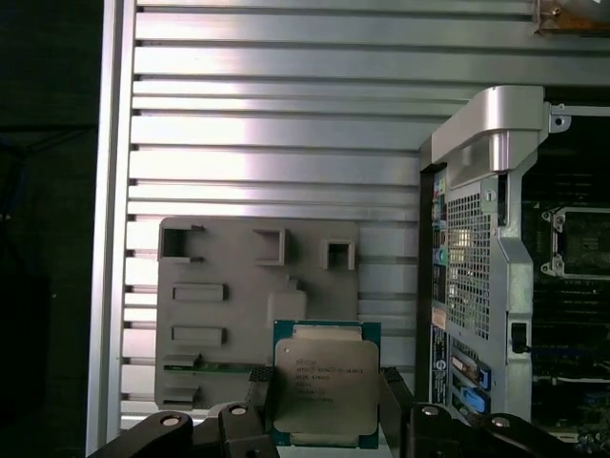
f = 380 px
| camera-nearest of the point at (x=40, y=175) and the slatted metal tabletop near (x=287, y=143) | the slatted metal tabletop near (x=287, y=143) |
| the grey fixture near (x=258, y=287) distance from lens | 41.2 cm |
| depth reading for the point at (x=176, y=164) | 42.5 cm |
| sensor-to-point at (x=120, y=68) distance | 42.8 cm |
